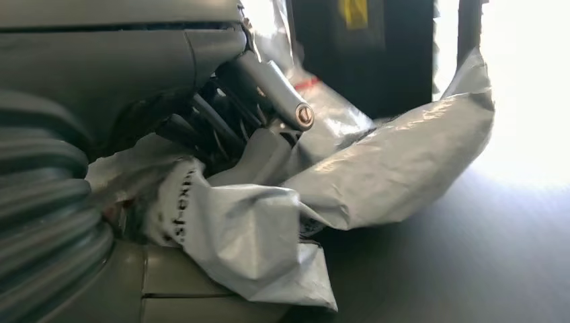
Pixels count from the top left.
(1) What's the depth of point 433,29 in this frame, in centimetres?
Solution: 24.8 cm.
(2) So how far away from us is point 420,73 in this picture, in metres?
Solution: 0.262 m.
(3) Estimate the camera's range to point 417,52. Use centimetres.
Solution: 25.8 cm.
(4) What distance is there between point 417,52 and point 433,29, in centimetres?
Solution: 2.2 cm.
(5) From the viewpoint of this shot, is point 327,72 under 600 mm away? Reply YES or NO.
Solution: YES.
